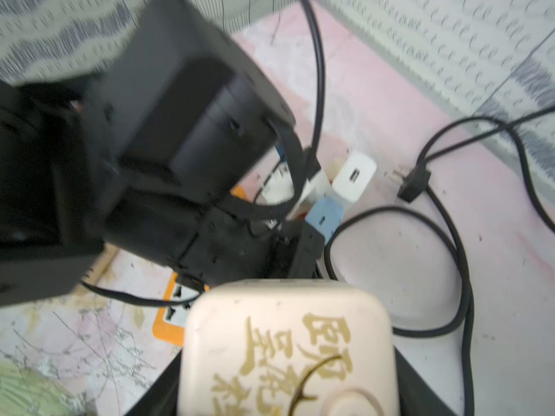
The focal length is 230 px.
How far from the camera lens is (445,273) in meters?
0.26

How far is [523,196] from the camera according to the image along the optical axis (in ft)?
0.95

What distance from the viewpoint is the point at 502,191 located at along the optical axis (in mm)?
294

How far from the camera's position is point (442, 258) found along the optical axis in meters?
0.27

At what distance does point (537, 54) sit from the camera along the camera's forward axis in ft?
0.85

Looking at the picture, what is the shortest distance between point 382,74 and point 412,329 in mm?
349

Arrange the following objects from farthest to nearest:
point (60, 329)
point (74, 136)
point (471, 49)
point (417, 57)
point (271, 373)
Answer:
point (417, 57), point (471, 49), point (60, 329), point (74, 136), point (271, 373)

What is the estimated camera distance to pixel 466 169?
30.7 centimetres

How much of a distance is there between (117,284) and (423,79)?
1.721 feet

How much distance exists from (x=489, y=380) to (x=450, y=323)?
59 mm

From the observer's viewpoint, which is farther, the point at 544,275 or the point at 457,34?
the point at 457,34

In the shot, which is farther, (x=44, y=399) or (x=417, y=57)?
(x=417, y=57)

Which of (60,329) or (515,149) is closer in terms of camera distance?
(60,329)

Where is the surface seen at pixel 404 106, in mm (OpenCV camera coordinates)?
(194, -144, 347)

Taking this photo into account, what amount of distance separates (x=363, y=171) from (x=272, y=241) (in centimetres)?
11.6

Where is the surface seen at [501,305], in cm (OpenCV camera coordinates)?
(24.3, 9.9, 24.7)

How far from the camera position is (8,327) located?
26.5cm

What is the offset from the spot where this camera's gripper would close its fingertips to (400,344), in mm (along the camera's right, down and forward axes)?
(123, 82, 142)

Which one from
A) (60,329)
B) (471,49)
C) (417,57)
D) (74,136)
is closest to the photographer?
(74,136)

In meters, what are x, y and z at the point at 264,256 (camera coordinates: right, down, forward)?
(-0.009, 0.032, 0.166)

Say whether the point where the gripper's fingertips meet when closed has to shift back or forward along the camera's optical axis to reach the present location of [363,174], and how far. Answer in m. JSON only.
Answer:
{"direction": "forward", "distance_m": 0.127}

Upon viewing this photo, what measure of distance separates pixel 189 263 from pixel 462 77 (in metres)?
0.43

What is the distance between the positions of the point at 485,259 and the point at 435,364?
0.13m

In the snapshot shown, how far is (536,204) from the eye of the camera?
277mm

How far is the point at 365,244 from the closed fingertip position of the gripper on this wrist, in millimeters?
206

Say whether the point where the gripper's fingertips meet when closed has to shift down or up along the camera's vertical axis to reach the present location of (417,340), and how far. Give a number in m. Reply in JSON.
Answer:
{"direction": "down", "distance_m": 0.079}

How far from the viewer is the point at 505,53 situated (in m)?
0.28
